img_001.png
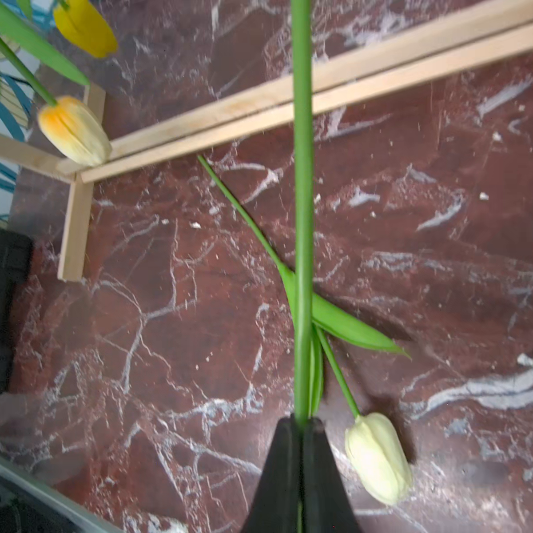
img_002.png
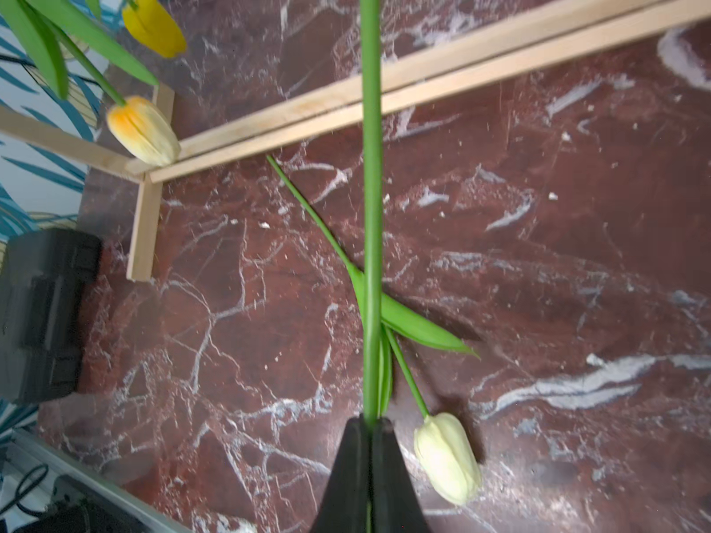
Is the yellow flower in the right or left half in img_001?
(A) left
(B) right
(A) left
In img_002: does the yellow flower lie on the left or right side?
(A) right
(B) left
(B) left
